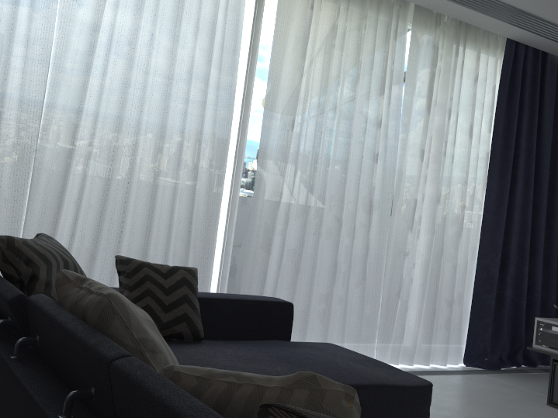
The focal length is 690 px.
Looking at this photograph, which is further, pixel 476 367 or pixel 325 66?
pixel 476 367

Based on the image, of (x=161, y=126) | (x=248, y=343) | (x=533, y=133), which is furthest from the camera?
(x=533, y=133)

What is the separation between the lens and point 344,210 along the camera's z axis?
14.9 feet

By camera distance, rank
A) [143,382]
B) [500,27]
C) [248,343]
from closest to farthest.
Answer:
[143,382], [248,343], [500,27]

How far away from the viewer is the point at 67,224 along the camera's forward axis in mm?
3705

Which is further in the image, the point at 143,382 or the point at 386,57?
the point at 386,57

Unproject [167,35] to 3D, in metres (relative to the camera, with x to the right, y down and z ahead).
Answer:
(-0.65, -1.01, 3.91)

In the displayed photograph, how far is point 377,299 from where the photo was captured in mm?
4764

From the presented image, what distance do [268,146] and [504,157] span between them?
84.2 inches

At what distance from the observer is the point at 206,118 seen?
410 cm

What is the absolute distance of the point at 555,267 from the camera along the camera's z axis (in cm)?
566

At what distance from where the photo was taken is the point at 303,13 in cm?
430

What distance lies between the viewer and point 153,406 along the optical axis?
123 centimetres

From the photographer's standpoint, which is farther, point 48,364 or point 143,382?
point 48,364

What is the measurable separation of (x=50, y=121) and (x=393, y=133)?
2321mm

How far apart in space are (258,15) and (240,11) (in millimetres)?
191

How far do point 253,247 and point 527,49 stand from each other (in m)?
2.90

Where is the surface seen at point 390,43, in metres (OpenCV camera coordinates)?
(0.78, -1.16, 4.71)

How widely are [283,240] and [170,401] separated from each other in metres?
3.14

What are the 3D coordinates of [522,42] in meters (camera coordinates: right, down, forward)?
(1.93, -1.32, 5.32)

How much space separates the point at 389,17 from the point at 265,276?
1973mm

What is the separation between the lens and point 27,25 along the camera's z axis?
349cm

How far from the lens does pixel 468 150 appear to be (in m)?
5.10
